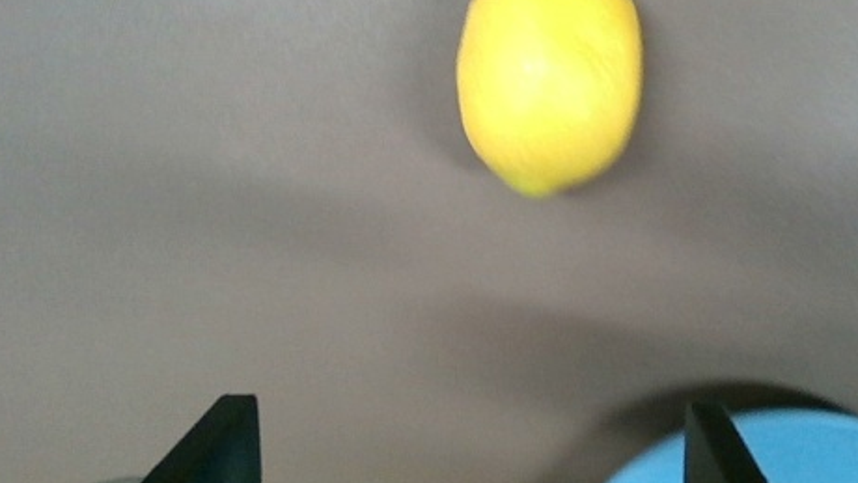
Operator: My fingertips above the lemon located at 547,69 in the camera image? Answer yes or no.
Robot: no
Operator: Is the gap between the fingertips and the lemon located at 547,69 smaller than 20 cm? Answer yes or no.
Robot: yes
